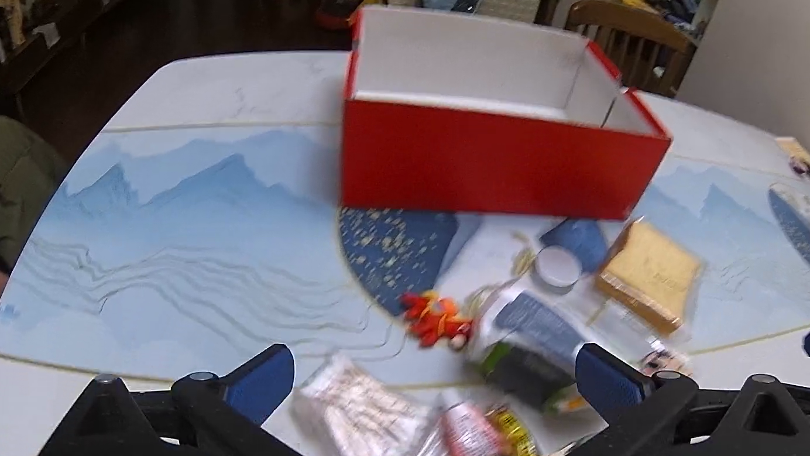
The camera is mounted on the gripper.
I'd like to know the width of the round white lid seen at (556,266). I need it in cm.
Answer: 3.8 centimetres.
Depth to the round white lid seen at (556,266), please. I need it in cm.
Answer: 34.3 centimetres.
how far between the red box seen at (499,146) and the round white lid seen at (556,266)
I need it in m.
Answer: 0.106 metres.
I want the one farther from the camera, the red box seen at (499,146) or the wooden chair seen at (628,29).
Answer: The wooden chair.
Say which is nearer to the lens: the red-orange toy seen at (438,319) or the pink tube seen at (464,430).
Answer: The pink tube.
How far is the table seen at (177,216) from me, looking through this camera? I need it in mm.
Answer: 330 millimetres.
